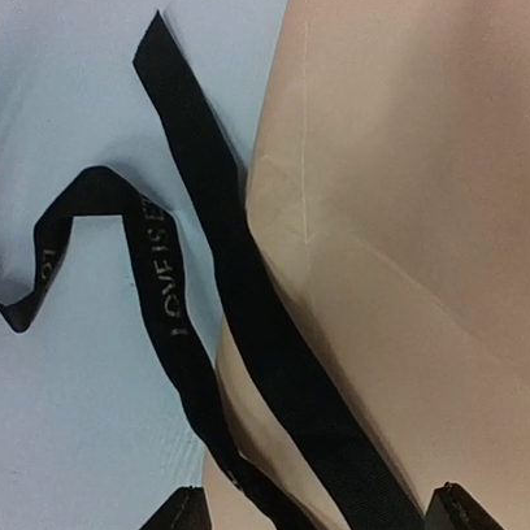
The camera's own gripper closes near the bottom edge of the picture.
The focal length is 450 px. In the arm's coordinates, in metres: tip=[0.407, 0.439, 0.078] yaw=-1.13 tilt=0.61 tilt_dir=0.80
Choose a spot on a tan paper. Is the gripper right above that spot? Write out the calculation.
Tan paper: at (495, 186)
Spot straight below the gripper: (366, 438)
Gap right in the picture: about 0.052 m
Gap up in the picture: about 0.095 m
Picture right, in the arm's axes = (cos(yaw), sin(yaw)) = (cos(-1.13), sin(-1.13)) = (0.427, -0.904)
Picture up, in the arm's axes = (-sin(yaw), cos(yaw)) = (0.904, 0.427)
Move = gap right * picture right + gap up * picture up = 0.052 * (0.427, -0.904) + 0.095 * (0.904, 0.427) = (0.108, -0.006) m
Target = tip + move = (0.407, 0.439) + (0.108, -0.006) = (0.515, 0.433) m
Distance to move = sqrt(0.108^2 + (-0.006)^2) = 0.108 m
Lined up (within 0.02 m)? 0.108 >= 0.02, so no
